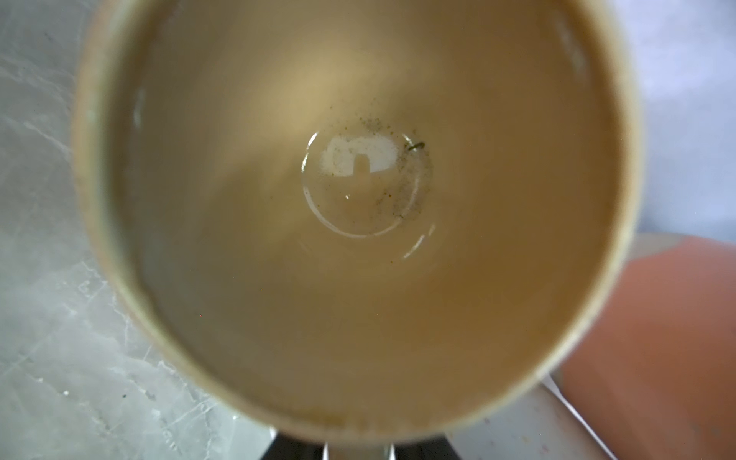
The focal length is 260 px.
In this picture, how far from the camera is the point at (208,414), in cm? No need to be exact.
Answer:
16
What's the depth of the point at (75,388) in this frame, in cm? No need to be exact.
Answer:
16
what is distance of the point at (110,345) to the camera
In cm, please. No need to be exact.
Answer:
15
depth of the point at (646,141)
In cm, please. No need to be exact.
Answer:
12
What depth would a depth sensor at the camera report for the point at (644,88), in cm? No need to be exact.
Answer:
11
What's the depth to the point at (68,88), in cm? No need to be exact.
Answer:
12
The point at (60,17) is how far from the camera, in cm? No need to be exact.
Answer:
12
